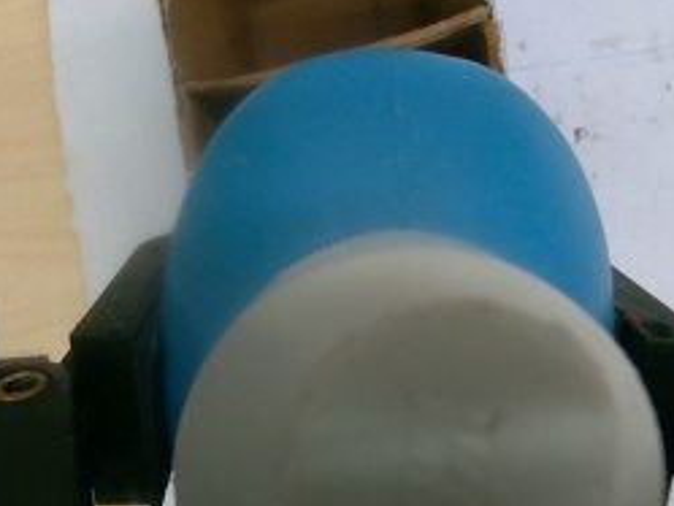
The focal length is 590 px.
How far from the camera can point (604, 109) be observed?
0.331 meters

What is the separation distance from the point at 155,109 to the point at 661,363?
327 millimetres

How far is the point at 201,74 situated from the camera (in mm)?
206

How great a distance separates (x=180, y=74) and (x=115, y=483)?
13.9 centimetres

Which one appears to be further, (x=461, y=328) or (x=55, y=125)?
(x=55, y=125)

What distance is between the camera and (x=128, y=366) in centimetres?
7.1

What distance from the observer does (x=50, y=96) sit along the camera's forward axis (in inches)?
14.37

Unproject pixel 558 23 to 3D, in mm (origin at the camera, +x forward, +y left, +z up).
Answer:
(326, -122, 127)

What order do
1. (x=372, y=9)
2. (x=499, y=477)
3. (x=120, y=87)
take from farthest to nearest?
(x=120, y=87), (x=372, y=9), (x=499, y=477)

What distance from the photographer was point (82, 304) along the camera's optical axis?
386 millimetres

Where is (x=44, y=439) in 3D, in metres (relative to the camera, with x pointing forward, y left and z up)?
(0.060, 0.031, -0.020)

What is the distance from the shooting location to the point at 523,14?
0.327m

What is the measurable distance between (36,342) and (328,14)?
29.0 cm

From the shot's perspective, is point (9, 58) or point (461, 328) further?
point (9, 58)

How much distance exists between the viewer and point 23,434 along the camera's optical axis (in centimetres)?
6.1

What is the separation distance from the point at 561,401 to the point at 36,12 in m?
0.406

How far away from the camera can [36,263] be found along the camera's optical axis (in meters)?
0.385
